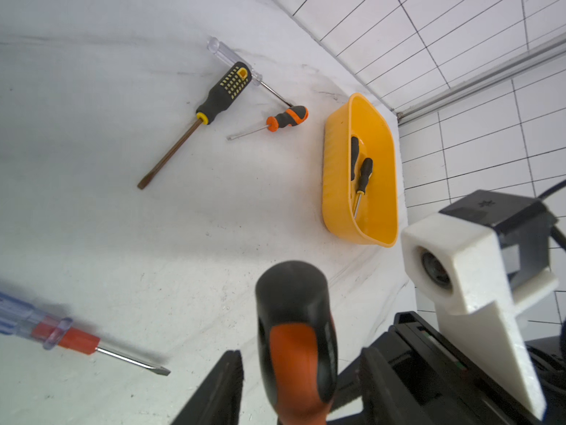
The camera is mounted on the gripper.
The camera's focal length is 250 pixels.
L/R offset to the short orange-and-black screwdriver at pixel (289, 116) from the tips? 0.4 cm left, more or less.
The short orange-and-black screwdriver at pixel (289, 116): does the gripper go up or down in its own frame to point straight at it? The gripper should go up.
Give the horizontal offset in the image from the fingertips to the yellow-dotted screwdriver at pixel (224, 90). About 7.7 cm left, I think.
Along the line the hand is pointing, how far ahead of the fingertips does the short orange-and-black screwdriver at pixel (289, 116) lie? Around 32.1 cm forward.
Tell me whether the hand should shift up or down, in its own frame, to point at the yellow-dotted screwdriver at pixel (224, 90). Move the gripper up.
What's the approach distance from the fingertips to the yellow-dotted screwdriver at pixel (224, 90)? Still 25.1 cm.
